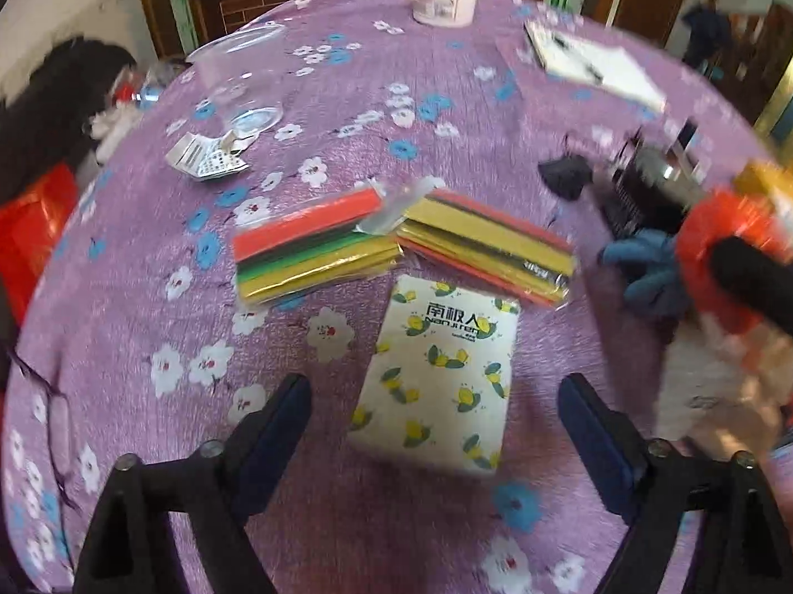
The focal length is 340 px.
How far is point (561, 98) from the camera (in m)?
0.286
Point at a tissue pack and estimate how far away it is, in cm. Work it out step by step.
Position in the image: (442, 375)
Endpoints: (370, 361), (510, 391)
Span in the image = √((510 - 370)² + (391 - 361)²) = 143 px
Actual span ≈ 5.2 cm
Distance = focal length · actual span / span in the image = 340 · 5.2 / 143 = 12.4 cm
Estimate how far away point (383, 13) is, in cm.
38.8
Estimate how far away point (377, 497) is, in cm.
11.6
